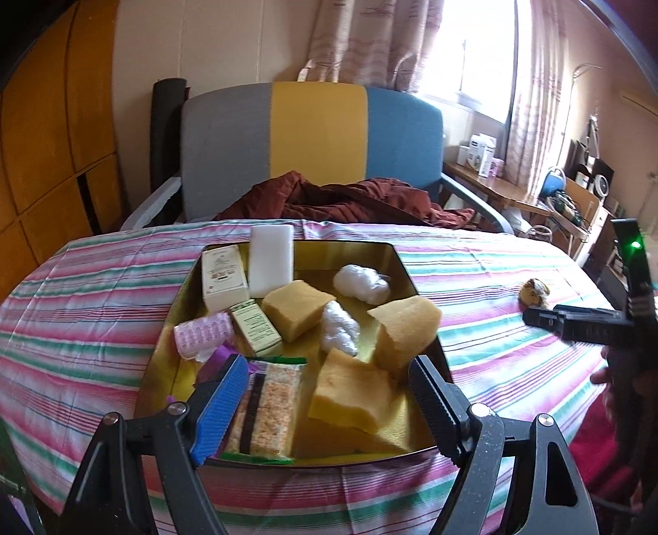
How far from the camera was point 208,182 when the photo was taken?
870mm

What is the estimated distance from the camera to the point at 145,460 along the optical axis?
0.15 metres

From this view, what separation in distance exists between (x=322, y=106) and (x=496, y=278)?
2.803 feet

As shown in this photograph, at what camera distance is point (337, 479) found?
0.17 m

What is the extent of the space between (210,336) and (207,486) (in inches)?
6.03

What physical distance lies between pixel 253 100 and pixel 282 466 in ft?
3.52

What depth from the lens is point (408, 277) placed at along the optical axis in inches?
11.72

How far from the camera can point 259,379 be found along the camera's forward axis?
21.5 cm

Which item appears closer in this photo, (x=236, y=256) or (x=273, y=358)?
(x=273, y=358)

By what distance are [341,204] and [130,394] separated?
581 mm

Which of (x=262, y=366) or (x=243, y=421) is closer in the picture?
(x=243, y=421)

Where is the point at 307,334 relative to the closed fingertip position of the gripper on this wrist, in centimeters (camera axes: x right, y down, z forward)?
(-2.2, 1.8, 15.3)

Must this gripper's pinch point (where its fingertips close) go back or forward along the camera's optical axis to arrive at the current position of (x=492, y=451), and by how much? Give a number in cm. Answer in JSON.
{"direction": "back", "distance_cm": 8.0}

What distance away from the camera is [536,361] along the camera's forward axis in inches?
10.66

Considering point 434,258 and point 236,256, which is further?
point 434,258

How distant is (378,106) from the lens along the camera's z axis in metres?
0.82

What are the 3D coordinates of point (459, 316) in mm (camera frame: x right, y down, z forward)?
(196, 43, 336)

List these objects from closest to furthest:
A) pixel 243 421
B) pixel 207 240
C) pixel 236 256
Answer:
pixel 243 421
pixel 236 256
pixel 207 240

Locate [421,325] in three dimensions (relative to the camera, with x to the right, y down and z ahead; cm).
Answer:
(8.4, 3.3, 21.3)

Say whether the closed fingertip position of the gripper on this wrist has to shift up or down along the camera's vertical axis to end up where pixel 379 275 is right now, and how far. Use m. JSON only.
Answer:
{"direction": "up", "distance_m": 0.051}

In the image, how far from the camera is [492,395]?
0.23 metres

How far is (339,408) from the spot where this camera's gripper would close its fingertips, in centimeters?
8.5

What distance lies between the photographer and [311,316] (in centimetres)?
27.2

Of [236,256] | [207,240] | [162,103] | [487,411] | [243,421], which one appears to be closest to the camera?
[487,411]

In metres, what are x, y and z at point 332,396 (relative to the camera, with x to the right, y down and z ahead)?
(0.004, 0.088, 0.191)

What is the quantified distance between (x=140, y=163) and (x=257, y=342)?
1371 mm

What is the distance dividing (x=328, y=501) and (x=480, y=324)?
31.3 cm
